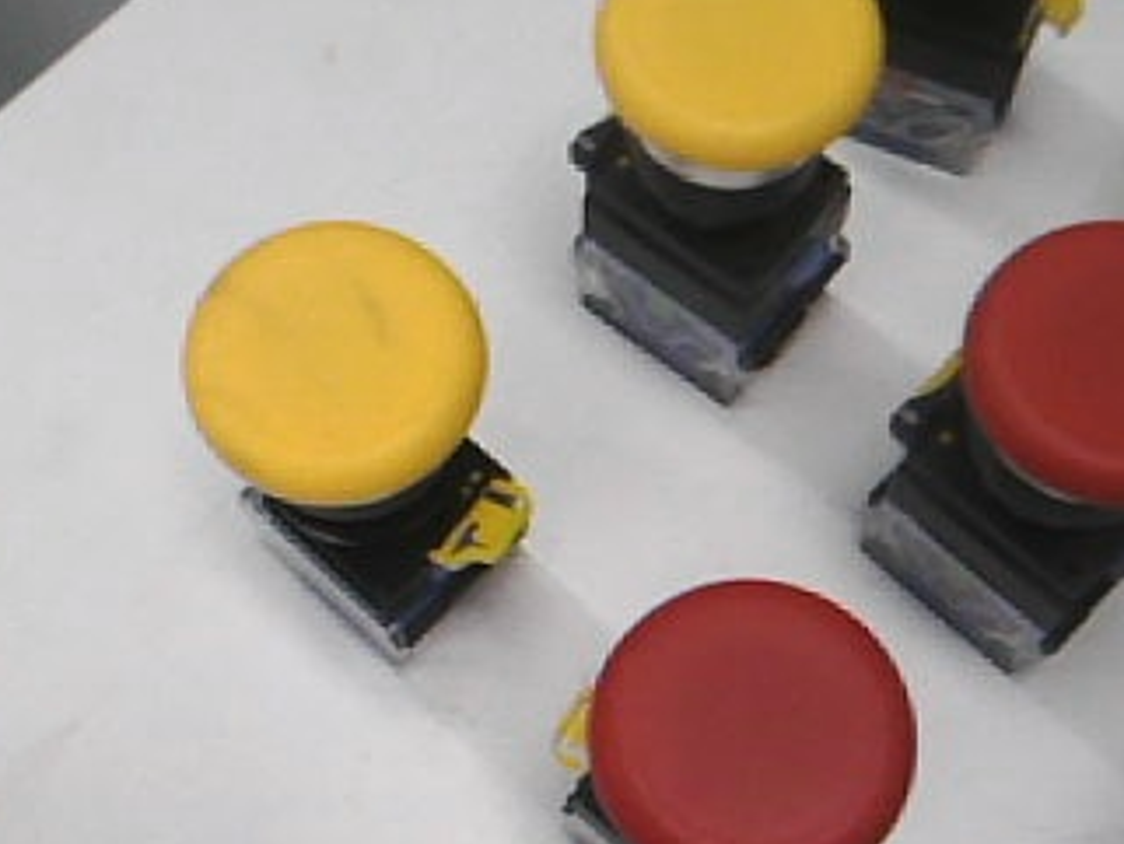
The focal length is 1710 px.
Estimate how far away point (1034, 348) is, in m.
0.21
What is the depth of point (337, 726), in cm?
27.4
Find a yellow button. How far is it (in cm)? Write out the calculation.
Location: (337, 351)
Edges: (187, 364), (484, 364)
Span in the image = 484 − 187 = 297 px
Real span ≈ 3.7 cm
Depth = focal length × real span ÷ span in the image = 1710 × 3.7 ÷ 297 = 21.3 cm
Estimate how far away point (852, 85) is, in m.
0.22
